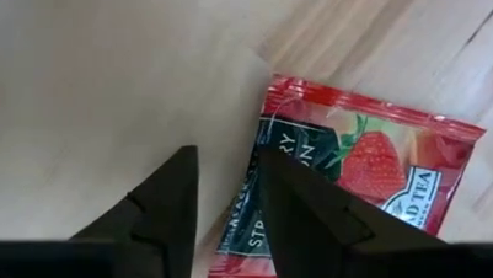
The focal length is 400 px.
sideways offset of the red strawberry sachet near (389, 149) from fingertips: right by 45 millimeters
